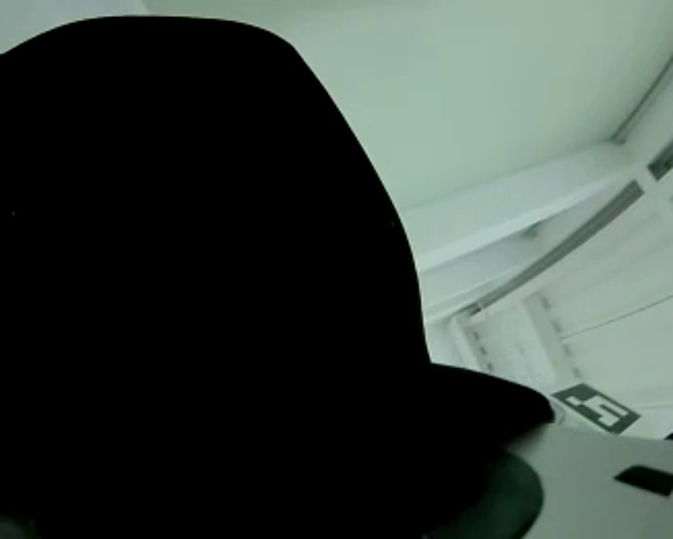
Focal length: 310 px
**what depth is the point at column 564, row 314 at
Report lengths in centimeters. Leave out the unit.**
246.7

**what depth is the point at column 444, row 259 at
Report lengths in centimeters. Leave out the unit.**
122.6

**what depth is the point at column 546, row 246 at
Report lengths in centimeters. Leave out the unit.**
220.7

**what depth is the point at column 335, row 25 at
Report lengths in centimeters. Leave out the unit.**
39.1

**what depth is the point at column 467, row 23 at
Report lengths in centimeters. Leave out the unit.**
46.5

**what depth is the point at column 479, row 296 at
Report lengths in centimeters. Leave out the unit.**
339.5

